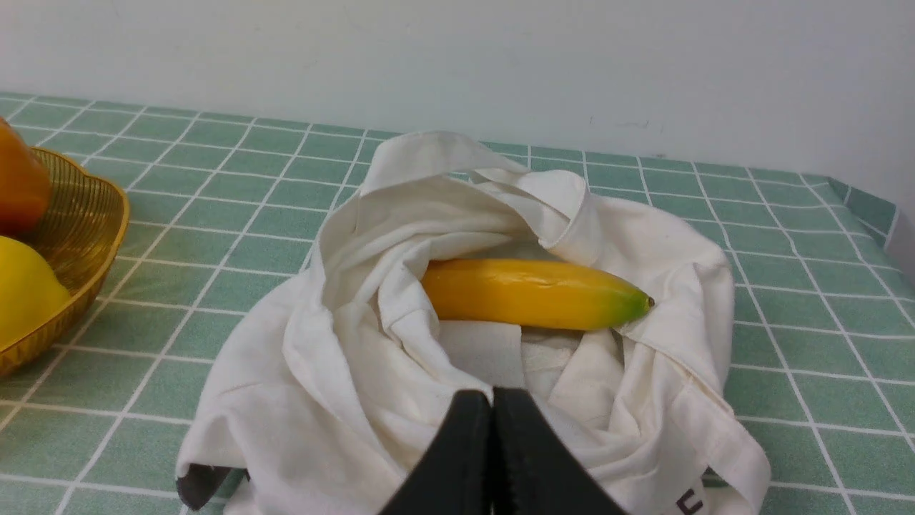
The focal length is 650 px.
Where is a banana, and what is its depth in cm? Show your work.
Location: (541, 294)
Opposite edges: (535, 325), (540, 261)
Size in the image = sqrt((540 - 535)^2 + (325 - 261)^2) = 64 px
Real size ≈ 3.3 cm
Depth = focal length * real size / size in the image = 650 * 3.3 / 64 = 33.5 cm
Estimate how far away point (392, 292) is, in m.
0.288
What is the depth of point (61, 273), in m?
0.362
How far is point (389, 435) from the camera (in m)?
0.243
